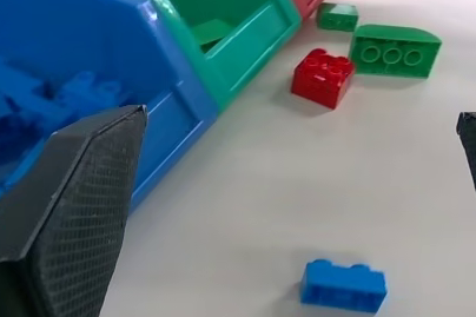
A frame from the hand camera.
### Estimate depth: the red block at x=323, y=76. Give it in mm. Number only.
300

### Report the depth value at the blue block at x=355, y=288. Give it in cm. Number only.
18.5

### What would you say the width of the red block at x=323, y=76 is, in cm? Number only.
3.5

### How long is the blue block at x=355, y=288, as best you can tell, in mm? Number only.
34

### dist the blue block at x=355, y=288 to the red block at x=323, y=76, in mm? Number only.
146

